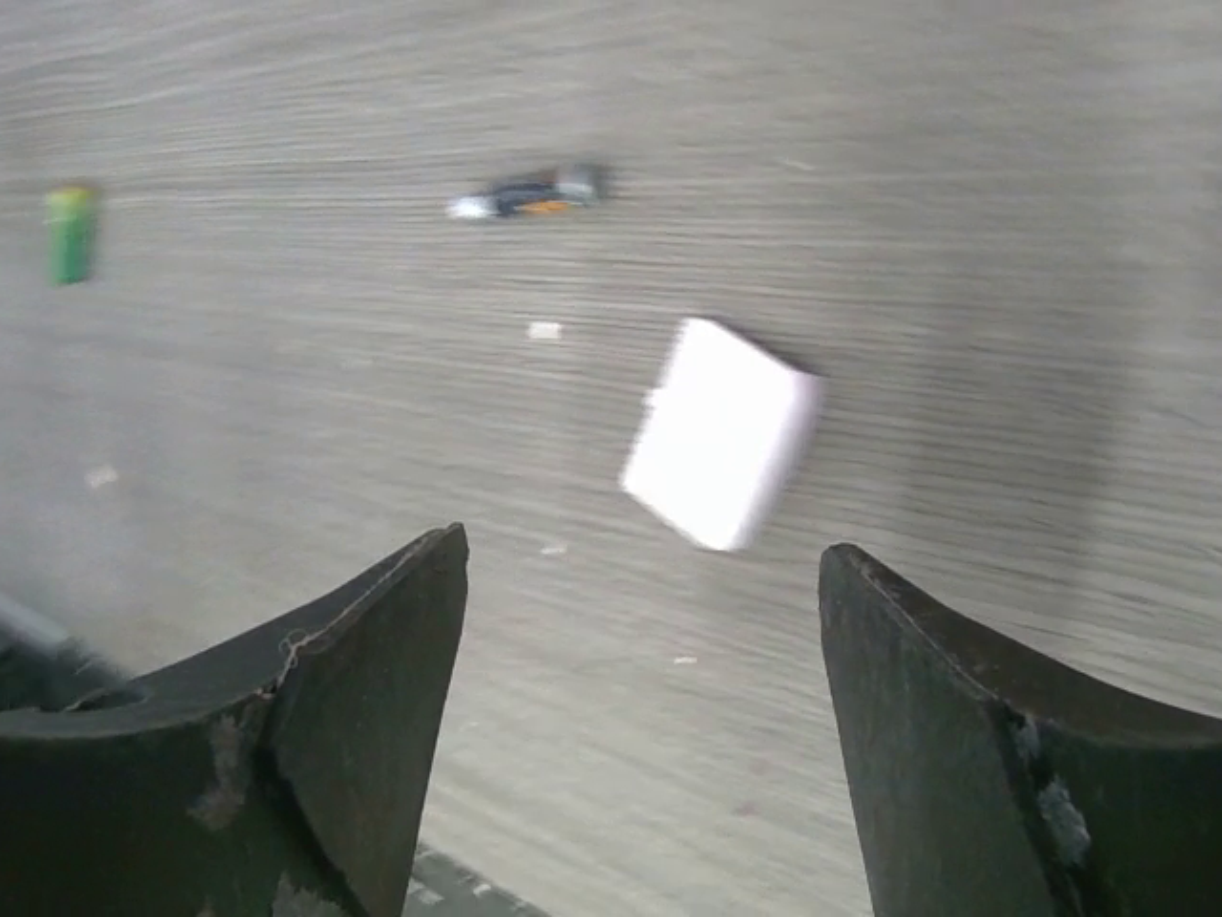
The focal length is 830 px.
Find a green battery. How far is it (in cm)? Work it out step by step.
Location: (75, 201)
Endpoints: (71, 186), (71, 283)
Size in the image = 283 − 186 = 97 px
True size ≈ 4.1 cm
Distance = focal length × true size / size in the image = 830 × 4.1 / 97 = 35.1 cm
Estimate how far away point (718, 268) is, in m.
0.197
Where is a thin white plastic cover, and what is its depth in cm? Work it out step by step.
Location: (732, 405)
Endpoints: (647, 405), (790, 474)
Size in the image = √((790 − 647)² + (474 − 405)²) = 159 px
True size ≈ 4.1 cm
Distance = focal length × true size / size in the image = 830 × 4.1 / 159 = 21.4 cm
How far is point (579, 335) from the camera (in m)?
0.223
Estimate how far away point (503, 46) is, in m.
0.220
